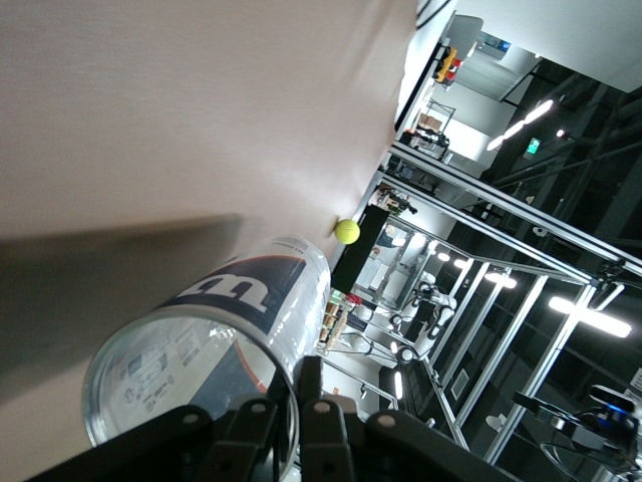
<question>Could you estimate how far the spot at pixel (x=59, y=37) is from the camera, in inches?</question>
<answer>~4.0 in</answer>
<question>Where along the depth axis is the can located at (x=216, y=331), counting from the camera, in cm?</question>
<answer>~21.7 cm</answer>
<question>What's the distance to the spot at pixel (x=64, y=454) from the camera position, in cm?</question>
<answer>~21.5 cm</answer>
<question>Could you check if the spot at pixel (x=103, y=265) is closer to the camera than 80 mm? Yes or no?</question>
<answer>no</answer>
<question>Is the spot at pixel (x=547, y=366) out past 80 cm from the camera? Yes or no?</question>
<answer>yes</answer>
